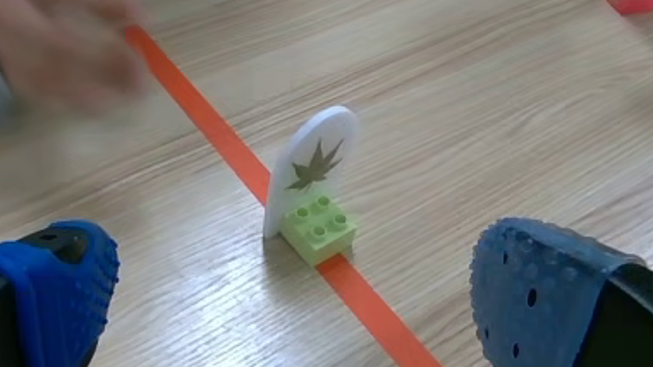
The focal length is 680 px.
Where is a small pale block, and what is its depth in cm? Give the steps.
Pixel: (317, 227)
Endpoints: (298, 206), (339, 252)
Size in the image = √((339 − 298)² + (252 − 206)²) = 62 px
Physical size ≈ 3.7 cm
Depth = focal length × physical size ÷ size in the image = 680 × 3.7 ÷ 62 = 40.6 cm
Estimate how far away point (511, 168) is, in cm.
46.0
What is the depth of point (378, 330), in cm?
37.8
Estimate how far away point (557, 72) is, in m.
0.53
